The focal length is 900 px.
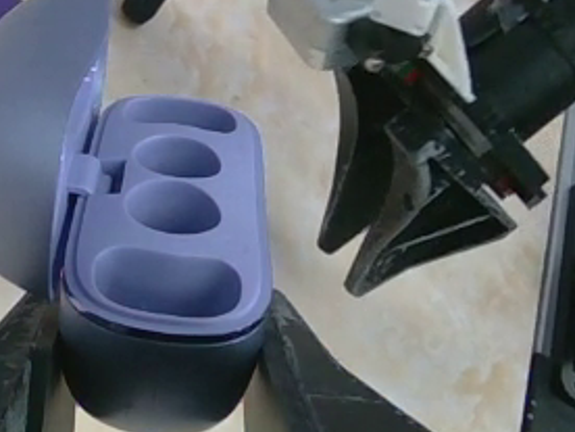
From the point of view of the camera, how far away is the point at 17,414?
0.090 meters

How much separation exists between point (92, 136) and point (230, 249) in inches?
1.24

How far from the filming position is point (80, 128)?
127mm

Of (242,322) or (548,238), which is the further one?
(548,238)

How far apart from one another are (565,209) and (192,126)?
603 millimetres

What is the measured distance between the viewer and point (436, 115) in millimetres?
344

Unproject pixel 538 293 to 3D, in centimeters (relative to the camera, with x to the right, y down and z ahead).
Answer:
(16.4, 5.1, 63.4)

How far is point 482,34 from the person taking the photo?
366mm

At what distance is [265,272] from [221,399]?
1.7 cm

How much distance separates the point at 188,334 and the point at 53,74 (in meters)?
0.045

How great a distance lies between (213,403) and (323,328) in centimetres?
38.6

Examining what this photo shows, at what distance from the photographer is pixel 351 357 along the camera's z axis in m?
0.501

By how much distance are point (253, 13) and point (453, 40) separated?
0.281 metres

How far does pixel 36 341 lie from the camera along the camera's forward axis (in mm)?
110

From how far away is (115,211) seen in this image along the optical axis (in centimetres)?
11.7

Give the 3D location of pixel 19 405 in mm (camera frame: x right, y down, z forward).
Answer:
(-28, 20, 91)

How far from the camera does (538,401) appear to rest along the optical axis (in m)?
0.576

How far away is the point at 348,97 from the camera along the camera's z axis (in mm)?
384

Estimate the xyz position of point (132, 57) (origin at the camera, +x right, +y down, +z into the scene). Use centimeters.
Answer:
(-8.9, -9.0, 50.3)
